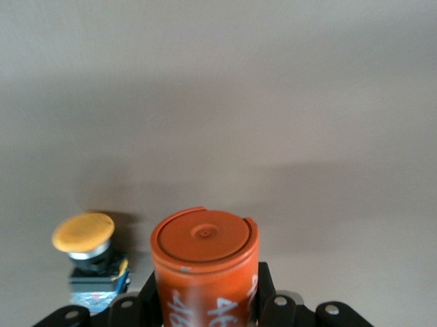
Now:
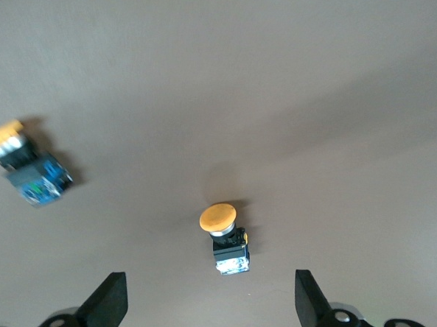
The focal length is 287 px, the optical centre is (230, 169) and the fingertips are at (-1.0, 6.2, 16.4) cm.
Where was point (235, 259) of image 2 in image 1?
[101, 293]
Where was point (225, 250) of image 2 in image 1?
[87, 279]
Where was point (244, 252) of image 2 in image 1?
[116, 286]
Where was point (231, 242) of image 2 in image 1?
[96, 271]
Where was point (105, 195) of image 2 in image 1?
out of view
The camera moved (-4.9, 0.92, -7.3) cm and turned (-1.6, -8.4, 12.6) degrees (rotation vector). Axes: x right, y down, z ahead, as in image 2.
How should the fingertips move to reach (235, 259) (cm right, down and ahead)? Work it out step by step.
Same point in image 1: (101, 293)
Lens distortion: small
Without the rotation = (101, 293) rotated by (1.6, 8.4, -12.6) degrees = (177, 297)
Shift in x = 177 − 235 = -58 px
Pixels from centre = 177 − 230 = -53 px
Depth = (focal length × move right − pixels from centre × move ahead) ÷ shift = (287 × (-4.9) − (-53) × (-7.3)) ÷ (-58) = (-1406.3 − 386.9) ÷ (-58) = -1793.2 ÷ (-58) = 30.9 cm
Right of the camera = (x − centre x) × depth ÷ focal length = (235 − 230) × 30.9 ÷ 287 = 0.5 cm
Down from the camera = (y − centre y) × depth ÷ focal length = (259 − 169) × 30.9 ÷ 287 = 9.7 cm
Offset = (right, down, depth) − fingertips = (0.5, 9.7, 30.9) − (-1.0, 6.2, 16.4) = (1.5, 3.5, 14.5) cm
Between the fingers? no
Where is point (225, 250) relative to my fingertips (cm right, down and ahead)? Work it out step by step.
Same point in image 1: (87, 279)
Lens distortion: small
Without the rotation = (87, 279) rotated by (1.6, 8.4, -12.6) degrees = (161, 287)
Shift in x = 161 − 225 = -64 px
Pixels from centre = 161 − 230 = -69 px
Depth = (focal length × move right − pixels from centre × move ahead) ÷ shift = (287 × (-4.9) − (-69) × (-7.3)) ÷ (-64) = (-1406.3 − 503.7) ÷ (-64) = -1910 ÷ (-64) = 29.8 cm
Right of the camera = (x − centre x) × depth ÷ focal length = (225 − 230) × 29.8 ÷ 287 = -0.5 cm
Down from the camera = (y − centre y) × depth ÷ focal length = (250 − 169) × 29.8 ÷ 287 = 8.4 cm
Offset = (right, down, depth) − fingertips = (-0.5, 8.4, 29.8) − (-1.0, 6.2, 16.4) = (0.5, 2.2, 13.4) cm
Between the fingers? no
